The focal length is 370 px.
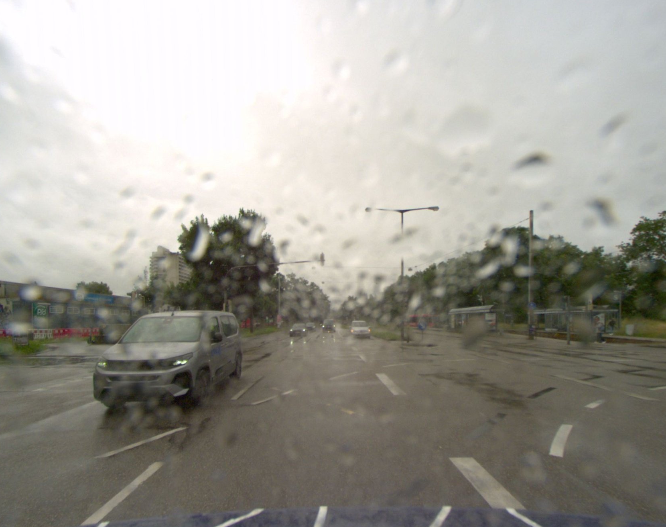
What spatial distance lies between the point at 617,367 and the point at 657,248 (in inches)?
2720

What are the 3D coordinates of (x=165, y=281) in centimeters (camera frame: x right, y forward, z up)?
(-1675, 3621, -191)

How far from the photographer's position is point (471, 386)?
8.71 m

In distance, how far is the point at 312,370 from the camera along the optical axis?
460 inches

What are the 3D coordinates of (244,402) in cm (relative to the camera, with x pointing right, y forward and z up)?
(-183, 707, -283)

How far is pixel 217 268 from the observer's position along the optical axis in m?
30.7

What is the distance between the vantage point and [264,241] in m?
34.2

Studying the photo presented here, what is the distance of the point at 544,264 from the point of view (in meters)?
71.2

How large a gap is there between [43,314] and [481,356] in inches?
1794

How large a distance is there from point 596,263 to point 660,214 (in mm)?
16408

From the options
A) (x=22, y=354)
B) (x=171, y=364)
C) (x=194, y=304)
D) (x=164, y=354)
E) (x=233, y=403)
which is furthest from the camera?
(x=194, y=304)

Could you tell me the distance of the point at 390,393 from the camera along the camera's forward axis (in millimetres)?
7868

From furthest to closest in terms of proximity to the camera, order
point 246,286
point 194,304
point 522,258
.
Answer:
point 522,258
point 194,304
point 246,286

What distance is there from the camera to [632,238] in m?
69.7

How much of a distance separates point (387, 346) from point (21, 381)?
17.4m

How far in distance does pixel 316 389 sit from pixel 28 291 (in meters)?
47.1

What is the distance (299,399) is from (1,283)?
4571cm

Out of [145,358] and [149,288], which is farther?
[149,288]

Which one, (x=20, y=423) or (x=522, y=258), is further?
(x=522, y=258)

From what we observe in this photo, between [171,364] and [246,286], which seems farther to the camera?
[246,286]

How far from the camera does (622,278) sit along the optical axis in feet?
213

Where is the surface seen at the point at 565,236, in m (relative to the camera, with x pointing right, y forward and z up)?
(50.79, 83.32, 5.33)

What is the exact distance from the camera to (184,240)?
32060mm
